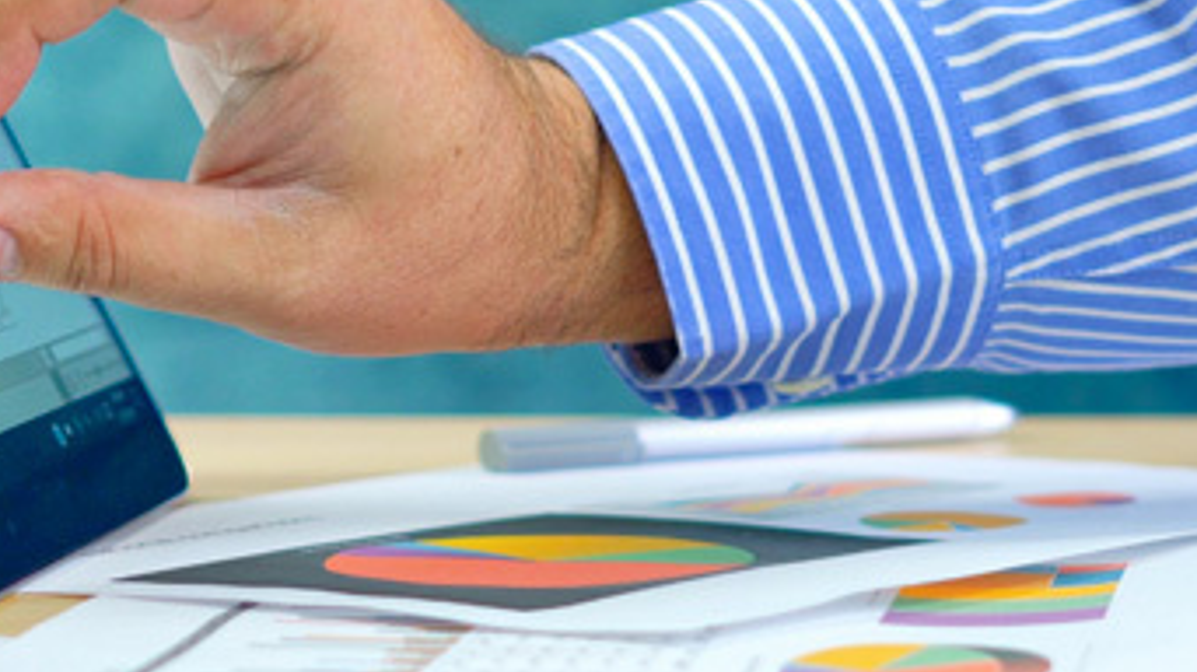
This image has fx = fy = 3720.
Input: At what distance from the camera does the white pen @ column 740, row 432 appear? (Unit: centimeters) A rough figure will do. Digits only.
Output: 95
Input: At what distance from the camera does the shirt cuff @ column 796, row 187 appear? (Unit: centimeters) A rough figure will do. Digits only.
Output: 81
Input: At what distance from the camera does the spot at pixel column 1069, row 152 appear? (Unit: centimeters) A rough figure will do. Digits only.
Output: 81
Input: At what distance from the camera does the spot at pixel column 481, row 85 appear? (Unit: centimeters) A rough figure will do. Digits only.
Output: 76
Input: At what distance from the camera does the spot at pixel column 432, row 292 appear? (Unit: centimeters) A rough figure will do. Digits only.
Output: 77
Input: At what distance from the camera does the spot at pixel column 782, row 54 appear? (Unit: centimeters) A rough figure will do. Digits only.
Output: 82
